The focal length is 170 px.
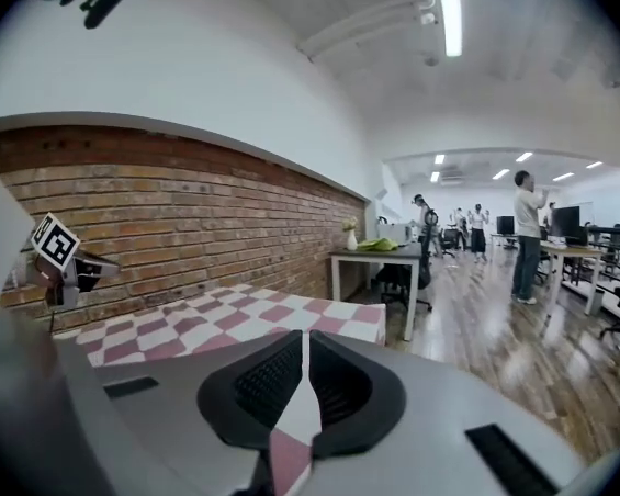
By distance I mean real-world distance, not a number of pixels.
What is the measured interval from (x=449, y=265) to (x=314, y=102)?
4462 mm

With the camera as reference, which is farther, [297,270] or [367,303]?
[367,303]

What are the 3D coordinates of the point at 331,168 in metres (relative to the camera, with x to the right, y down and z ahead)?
(0.203, -0.738, 1.447)

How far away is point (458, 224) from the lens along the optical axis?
426.2 cm

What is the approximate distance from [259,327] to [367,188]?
2510 millimetres

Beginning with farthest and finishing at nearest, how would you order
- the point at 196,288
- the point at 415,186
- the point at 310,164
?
the point at 415,186 > the point at 310,164 > the point at 196,288

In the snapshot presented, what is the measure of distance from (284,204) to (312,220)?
0.34m

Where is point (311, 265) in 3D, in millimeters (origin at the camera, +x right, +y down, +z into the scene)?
(10, 145, 1404)

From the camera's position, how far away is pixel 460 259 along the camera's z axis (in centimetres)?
385.7

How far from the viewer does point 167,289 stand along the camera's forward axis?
0.56 metres

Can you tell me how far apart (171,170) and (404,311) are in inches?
89.41

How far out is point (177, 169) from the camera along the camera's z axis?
0.58m

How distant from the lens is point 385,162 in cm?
255.6

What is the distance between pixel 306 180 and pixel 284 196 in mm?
334

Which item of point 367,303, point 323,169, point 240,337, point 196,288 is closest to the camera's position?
point 240,337

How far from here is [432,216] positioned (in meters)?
1.48

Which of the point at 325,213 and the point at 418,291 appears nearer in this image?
the point at 325,213

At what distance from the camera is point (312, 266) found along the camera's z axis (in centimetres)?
141.2

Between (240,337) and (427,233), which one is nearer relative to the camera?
(240,337)

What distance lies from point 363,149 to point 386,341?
2.60 m

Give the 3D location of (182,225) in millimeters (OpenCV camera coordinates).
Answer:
(-557, -101, 619)

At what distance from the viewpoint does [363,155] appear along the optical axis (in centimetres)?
233.0

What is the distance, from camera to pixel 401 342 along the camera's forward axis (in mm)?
1166
